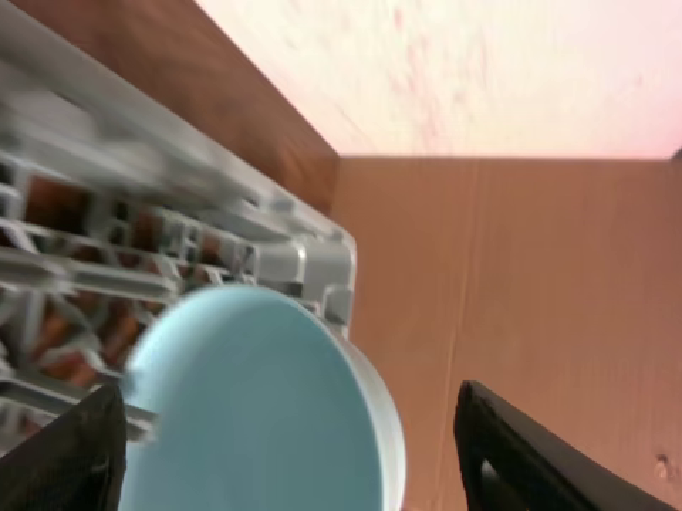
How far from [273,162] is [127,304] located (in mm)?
228

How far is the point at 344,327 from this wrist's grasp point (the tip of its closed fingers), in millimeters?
276

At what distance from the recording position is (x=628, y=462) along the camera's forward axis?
1.532 ft

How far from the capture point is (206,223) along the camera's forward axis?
30.9 centimetres

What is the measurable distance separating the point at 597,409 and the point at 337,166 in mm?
394

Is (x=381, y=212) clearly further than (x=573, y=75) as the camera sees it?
Yes

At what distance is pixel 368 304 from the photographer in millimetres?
570

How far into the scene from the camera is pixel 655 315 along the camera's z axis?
18.82 inches

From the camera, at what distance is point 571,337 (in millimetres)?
497

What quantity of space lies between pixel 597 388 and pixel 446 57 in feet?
1.168

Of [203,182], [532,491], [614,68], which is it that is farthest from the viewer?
[614,68]

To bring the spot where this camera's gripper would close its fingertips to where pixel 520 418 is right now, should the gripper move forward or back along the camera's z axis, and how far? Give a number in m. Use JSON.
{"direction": "back", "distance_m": 0.017}

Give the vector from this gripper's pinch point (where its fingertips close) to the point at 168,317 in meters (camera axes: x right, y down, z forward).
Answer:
(-0.060, -0.009, 0.085)

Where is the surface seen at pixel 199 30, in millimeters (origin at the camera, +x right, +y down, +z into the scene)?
(-100, -160, 316)

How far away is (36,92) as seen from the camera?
12.4cm

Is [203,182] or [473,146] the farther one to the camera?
[473,146]

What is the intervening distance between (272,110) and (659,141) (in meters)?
0.363

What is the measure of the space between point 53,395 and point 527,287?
0.463 meters

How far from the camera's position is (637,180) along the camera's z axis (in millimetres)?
502

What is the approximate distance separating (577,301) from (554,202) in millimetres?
108

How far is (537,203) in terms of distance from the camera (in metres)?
0.528

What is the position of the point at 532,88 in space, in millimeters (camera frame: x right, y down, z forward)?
(152, -134, 385)

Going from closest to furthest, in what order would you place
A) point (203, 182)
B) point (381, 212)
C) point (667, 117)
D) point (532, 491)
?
1. point (532, 491)
2. point (203, 182)
3. point (667, 117)
4. point (381, 212)

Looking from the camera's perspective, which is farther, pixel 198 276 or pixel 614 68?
pixel 614 68

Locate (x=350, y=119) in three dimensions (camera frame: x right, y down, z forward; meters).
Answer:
(0.008, -0.143, 0.489)

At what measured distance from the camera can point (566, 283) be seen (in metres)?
0.506

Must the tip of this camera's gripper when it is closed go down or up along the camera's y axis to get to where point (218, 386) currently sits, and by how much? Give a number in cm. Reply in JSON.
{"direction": "down", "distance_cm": 2.1}
